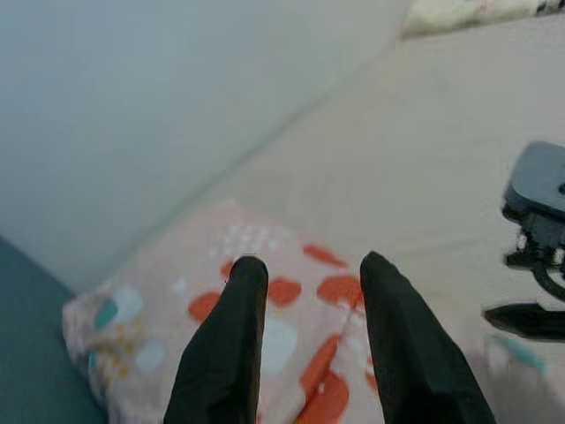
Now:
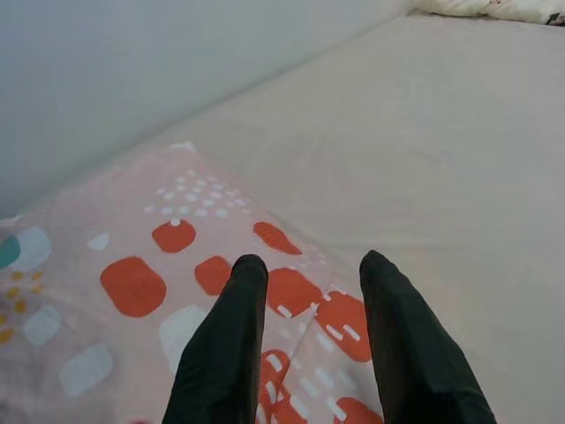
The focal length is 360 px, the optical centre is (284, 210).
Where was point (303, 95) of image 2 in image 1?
[321, 133]
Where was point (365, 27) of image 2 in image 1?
[364, 61]
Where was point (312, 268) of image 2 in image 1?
hidden
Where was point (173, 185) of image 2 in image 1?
[228, 231]
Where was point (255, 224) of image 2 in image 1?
[303, 248]
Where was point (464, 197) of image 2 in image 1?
[489, 189]
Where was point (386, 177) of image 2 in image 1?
[412, 187]
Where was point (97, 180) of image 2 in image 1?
[166, 239]
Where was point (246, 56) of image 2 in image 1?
[265, 111]
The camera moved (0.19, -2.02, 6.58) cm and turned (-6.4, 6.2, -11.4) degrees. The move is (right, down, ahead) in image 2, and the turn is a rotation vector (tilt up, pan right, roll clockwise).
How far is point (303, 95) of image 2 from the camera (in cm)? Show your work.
In image 1: (321, 133)
Lens distortion: small
With the camera's turn undone = (321, 133) rotated by (6.4, -6.2, 11.4) degrees = (301, 96)
Shift in x = 301 - 303 = -2 px, too small to triangulate
Depth by eye ≈ 82.9 cm
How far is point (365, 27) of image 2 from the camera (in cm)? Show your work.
In image 1: (364, 61)
Lens distortion: small
With the camera's turn undone = (364, 61) rotated by (6.4, -6.2, 11.4) degrees = (360, 32)
Shift in x = 360 - 365 = -5 px, too small to triangulate
Depth by eye ≈ 102.7 cm
